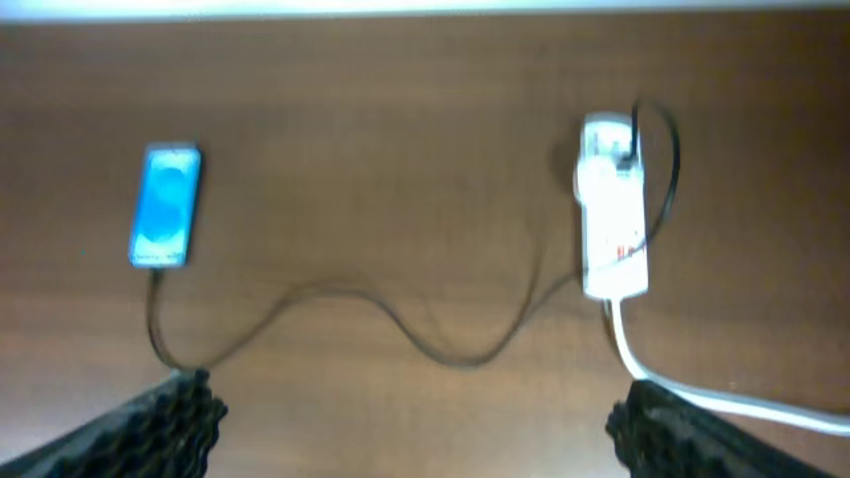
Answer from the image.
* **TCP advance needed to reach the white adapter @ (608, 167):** 38.2 cm.
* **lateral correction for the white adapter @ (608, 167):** Right.
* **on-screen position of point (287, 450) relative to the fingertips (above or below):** Below.
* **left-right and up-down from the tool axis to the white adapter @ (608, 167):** Right 20.0 cm; down 5.3 cm.
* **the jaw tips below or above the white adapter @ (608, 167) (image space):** Below.
